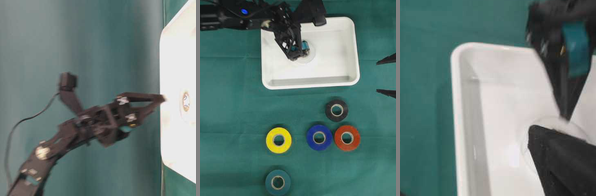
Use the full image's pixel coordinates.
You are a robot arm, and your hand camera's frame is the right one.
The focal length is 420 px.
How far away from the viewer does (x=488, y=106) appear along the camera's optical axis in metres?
0.487

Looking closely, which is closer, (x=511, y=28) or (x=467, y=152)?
(x=467, y=152)

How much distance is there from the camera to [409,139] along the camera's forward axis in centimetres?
42.8

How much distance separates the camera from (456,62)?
0.461 metres

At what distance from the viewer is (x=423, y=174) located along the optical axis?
1.330ft

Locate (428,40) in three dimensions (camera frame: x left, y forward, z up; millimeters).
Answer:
(89, 536, 74)

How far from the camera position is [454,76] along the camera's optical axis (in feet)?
1.475

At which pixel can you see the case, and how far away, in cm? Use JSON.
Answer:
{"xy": [479, 153], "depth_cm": 43.9}

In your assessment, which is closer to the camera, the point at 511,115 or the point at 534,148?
the point at 534,148

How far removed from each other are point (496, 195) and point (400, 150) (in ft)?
0.349

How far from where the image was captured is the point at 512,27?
59.8 cm

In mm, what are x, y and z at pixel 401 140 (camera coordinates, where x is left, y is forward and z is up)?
(99, 425, -43)

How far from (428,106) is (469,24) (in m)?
0.161

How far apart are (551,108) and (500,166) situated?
0.372 feet

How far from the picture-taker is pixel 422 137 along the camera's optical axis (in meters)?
0.434

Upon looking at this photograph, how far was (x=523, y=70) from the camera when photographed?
51.0cm

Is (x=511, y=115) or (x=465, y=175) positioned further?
(x=511, y=115)

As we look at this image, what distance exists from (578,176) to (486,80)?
1.327ft
